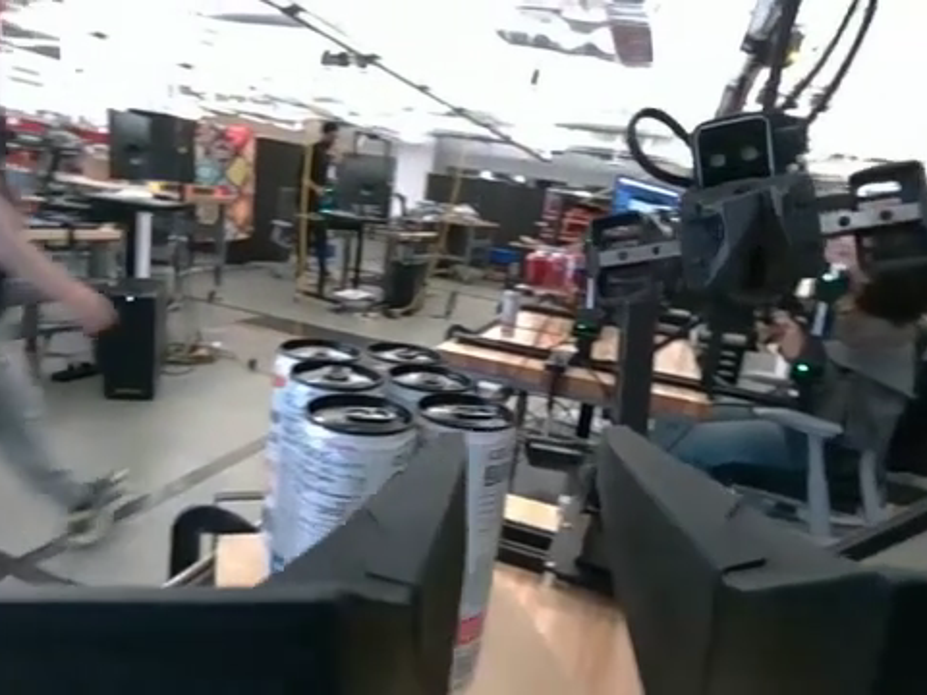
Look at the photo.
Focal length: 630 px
sideways alignment to the tall silver can seen at (x=462, y=414) ... 1.6 cm left
the tall silver can seen at (x=462, y=414) ahead of fingertips along the tool axis ... 19.8 cm
